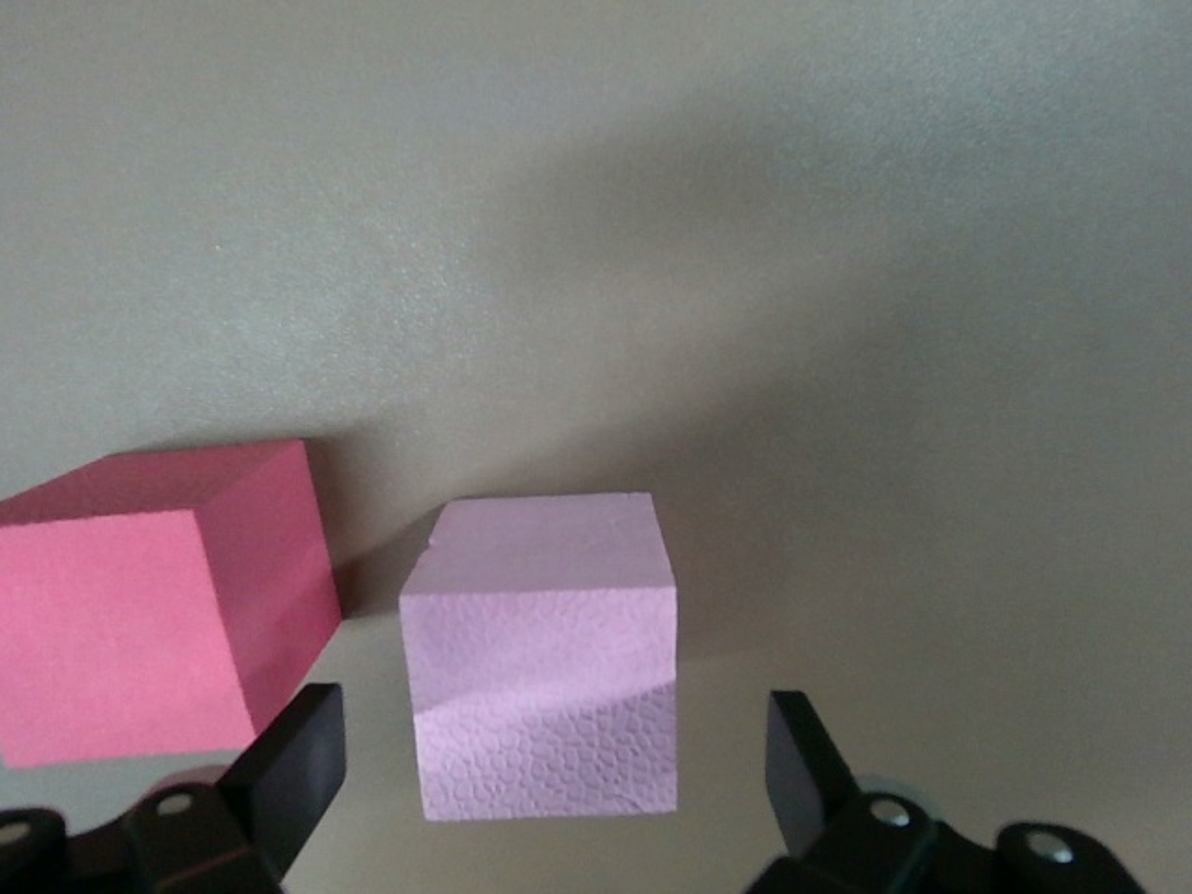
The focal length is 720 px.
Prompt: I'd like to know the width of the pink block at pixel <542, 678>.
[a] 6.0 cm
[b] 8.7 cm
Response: a

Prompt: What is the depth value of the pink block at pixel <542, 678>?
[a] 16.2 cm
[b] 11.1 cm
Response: a

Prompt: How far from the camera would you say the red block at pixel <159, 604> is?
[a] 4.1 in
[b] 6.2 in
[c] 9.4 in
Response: b

